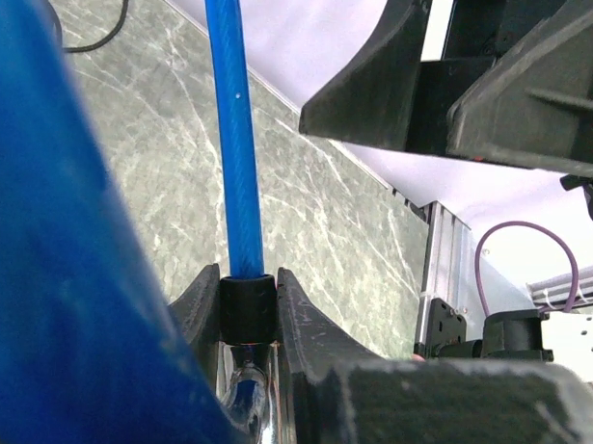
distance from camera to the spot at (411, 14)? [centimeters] about 20.9 cm
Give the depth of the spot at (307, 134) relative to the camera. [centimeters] about 18.4 cm
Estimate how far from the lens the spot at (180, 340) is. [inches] about 3.2 in
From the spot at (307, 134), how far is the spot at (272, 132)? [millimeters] about 389 mm
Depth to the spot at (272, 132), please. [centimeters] about 56.2 cm
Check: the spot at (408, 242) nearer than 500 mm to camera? no
